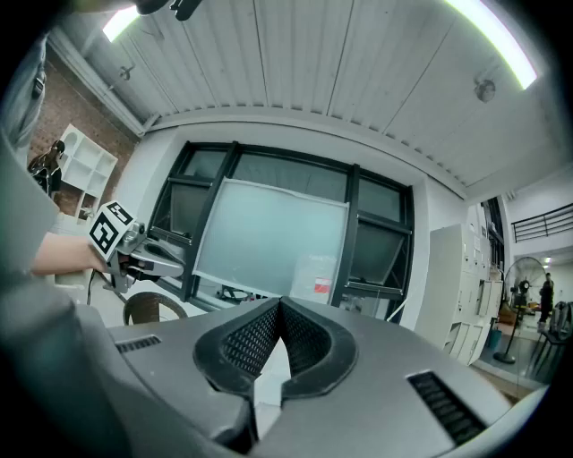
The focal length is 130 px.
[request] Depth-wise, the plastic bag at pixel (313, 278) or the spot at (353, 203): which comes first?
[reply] the plastic bag at pixel (313, 278)
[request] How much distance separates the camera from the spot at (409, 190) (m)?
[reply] 1.510 meters
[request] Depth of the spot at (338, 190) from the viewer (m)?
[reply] 1.662 meters
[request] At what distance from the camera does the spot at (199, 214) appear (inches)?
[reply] 61.4 inches
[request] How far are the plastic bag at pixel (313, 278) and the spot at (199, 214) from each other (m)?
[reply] 1.562 meters
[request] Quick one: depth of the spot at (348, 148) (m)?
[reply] 1.388 meters
